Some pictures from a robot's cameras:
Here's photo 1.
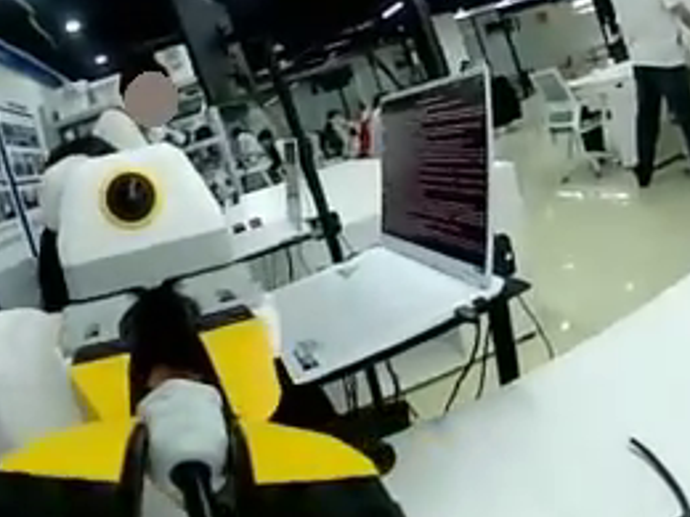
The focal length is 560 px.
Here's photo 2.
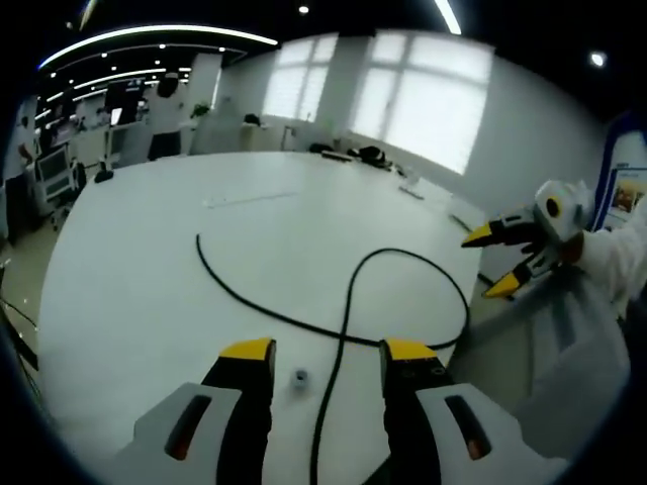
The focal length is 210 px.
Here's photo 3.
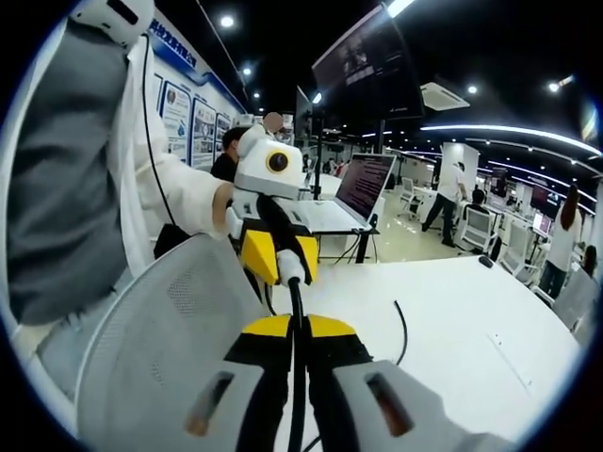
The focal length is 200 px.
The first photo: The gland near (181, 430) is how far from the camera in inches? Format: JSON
{"value_in": 4.5}
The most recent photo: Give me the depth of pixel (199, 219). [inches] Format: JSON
{"value_in": 11.2}
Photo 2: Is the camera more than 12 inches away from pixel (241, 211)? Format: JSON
{"value": true}
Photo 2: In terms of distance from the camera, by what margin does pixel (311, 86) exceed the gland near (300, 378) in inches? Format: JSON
{"value_in": 99.7}
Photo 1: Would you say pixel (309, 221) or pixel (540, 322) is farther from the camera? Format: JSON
{"value": "pixel (540, 322)"}
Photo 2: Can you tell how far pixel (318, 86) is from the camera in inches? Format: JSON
{"value_in": 104.5}
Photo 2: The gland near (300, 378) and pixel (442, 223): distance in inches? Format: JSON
{"value_in": 32.4}
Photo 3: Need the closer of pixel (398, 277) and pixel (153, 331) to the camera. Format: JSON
{"value": "pixel (153, 331)"}
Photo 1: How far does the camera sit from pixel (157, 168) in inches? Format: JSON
{"value_in": 9.3}
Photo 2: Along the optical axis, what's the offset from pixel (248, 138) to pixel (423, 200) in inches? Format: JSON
{"value_in": -71.6}
